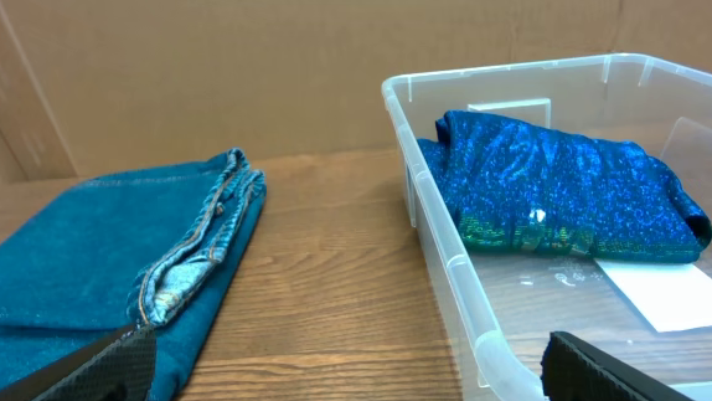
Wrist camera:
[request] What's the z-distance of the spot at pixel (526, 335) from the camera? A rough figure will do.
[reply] about 29 cm
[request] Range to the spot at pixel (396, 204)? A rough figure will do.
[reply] about 47 cm
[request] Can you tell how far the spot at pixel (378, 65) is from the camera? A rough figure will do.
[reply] about 57 cm
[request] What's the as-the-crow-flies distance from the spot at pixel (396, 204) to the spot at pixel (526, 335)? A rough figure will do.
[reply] about 22 cm
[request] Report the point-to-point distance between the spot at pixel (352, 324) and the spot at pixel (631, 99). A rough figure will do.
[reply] about 38 cm
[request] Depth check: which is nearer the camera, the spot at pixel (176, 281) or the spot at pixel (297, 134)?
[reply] the spot at pixel (176, 281)
